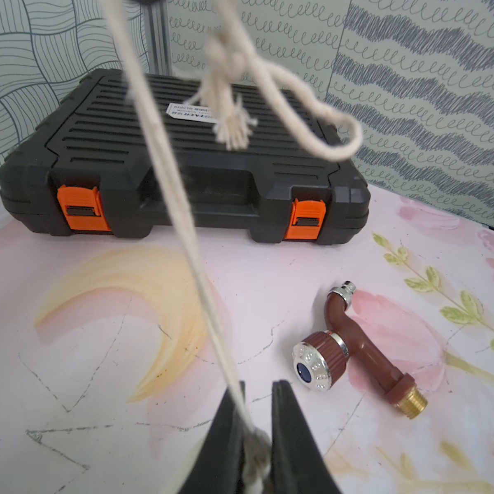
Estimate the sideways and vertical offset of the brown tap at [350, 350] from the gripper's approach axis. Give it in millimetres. 79mm right, 99mm down
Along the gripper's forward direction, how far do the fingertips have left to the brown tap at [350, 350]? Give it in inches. about 4.3in
